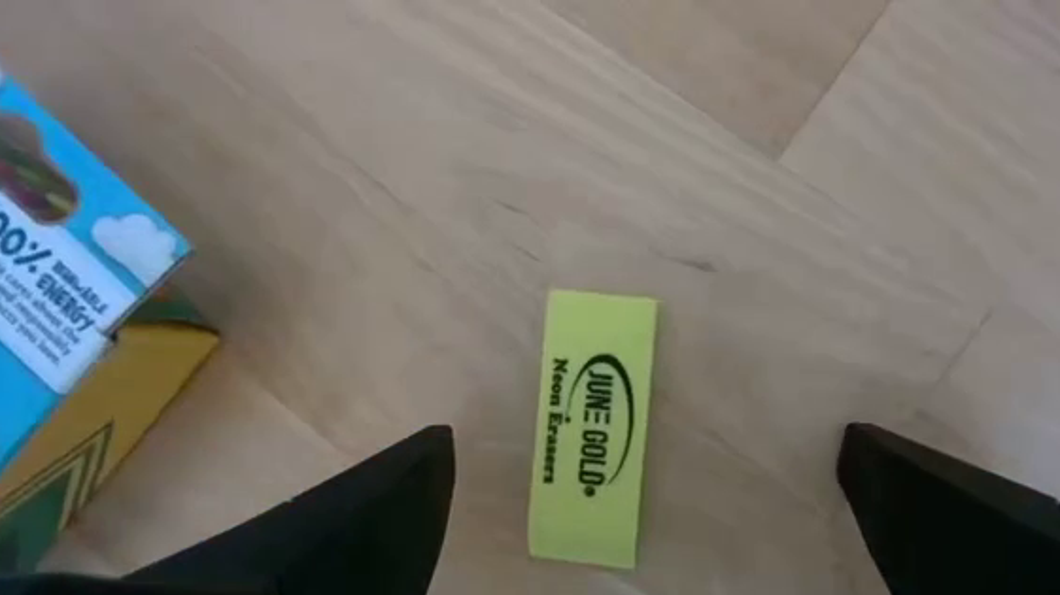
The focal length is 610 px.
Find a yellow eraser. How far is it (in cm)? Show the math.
Position in the image: (596, 425)
Opposite edges: (579, 561), (603, 296)
Apparent span = sqrt((603 - 579)^2 + (561 - 296)^2) = 266 px
Actual span ≈ 4.7 cm
Distance = focal length * actual span / apparent span = 610 * 4.7 / 266 = 10.8 cm
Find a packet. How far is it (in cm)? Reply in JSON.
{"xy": [61, 323], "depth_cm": 9.6}
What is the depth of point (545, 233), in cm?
11.5
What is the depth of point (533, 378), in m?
0.12
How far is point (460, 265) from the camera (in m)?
0.12
